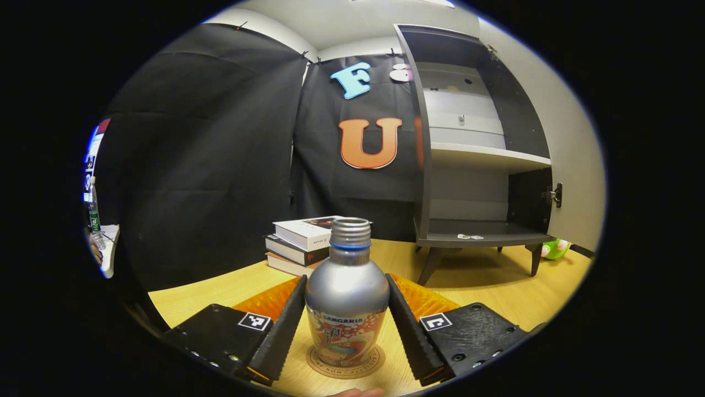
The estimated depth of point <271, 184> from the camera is 771 millimeters.
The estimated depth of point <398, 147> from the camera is 734 millimeters.
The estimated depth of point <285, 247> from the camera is 402 millimeters.
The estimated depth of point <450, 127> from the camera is 500 millimeters.
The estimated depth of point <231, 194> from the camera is 639 millimeters.
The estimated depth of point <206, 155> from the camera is 542 millimeters.
